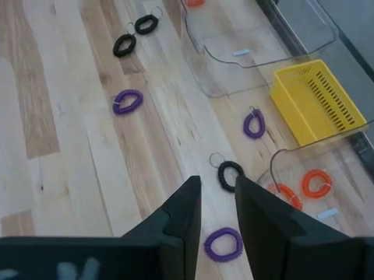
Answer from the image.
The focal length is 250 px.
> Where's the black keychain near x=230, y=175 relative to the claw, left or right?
right
